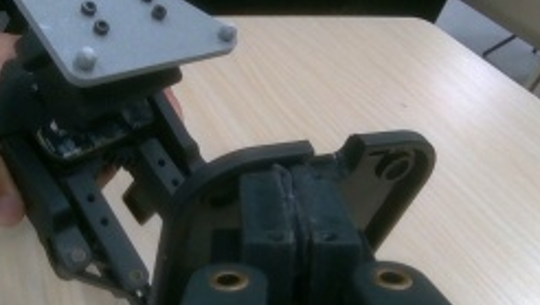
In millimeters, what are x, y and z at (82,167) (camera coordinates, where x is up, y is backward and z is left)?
(-6, -184, 74)

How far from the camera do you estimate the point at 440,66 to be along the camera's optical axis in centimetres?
57.0

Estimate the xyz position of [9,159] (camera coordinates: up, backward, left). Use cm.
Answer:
(-0.2, -17.1, 9.7)

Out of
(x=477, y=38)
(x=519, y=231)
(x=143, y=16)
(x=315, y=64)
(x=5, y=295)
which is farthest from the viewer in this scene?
(x=477, y=38)

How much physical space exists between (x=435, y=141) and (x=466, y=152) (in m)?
0.029

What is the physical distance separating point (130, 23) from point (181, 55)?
0.77 inches

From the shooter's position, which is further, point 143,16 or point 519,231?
point 519,231

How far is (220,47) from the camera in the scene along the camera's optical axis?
0.567 feet

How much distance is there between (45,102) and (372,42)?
0.461 m

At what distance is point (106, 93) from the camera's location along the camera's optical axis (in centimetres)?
17.9

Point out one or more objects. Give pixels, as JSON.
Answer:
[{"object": "raised hinged lid", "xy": [394, 185]}]

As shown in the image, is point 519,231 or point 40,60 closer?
point 40,60

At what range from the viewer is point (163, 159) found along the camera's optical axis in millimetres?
202

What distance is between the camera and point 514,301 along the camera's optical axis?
0.317 meters

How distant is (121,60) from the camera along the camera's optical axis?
0.149 metres

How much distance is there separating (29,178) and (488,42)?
2.372 metres

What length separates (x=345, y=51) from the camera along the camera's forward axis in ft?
1.767

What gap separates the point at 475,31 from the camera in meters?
2.273
